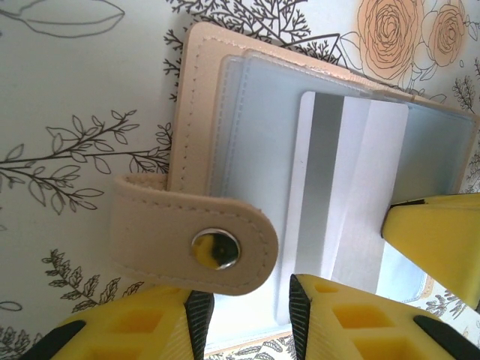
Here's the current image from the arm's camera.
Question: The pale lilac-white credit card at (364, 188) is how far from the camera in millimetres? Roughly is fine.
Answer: 120 millimetres, roughly.

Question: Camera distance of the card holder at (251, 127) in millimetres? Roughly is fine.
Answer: That's 88 millimetres.

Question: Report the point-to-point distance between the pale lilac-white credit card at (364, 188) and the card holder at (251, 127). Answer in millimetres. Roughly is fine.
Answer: Straight line: 60 millimetres.

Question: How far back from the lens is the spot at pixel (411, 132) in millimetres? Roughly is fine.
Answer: Around 132 millimetres.

